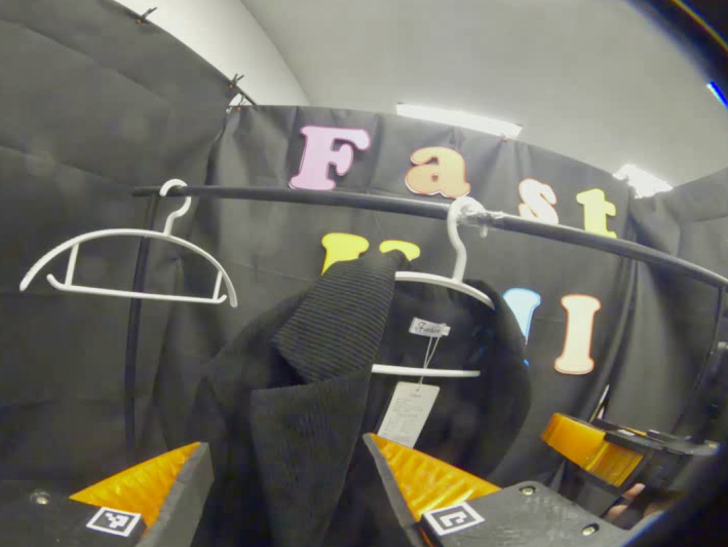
the paper tag seen at 408,414 depth estimate (cm): 32.6
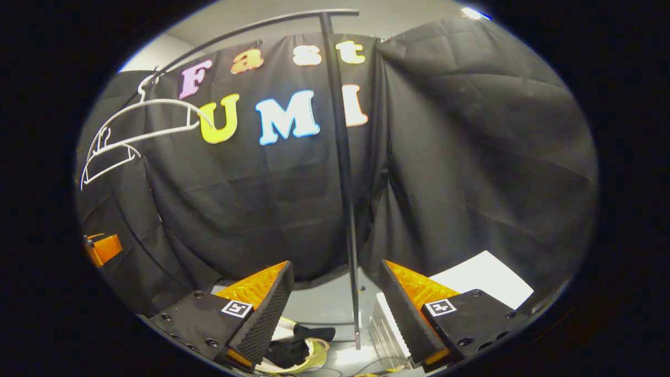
point 299,168 depth estimate (cm): 95.9
